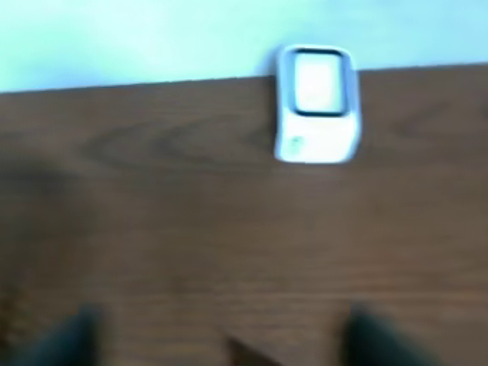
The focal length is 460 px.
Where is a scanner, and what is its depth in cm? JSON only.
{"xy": [318, 104], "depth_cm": 51.9}
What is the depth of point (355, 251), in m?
0.497
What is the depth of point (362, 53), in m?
0.614
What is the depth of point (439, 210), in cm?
53.1
